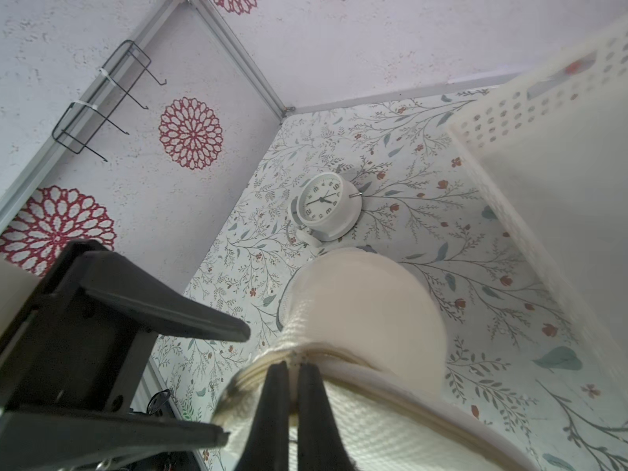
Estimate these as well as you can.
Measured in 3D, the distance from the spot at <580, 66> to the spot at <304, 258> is 0.430 m.
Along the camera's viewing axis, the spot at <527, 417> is 0.265 m out.
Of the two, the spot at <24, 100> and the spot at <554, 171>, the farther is the spot at <24, 100>.
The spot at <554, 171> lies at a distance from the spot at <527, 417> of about 0.258 m.
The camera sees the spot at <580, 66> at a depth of 0.327 m.
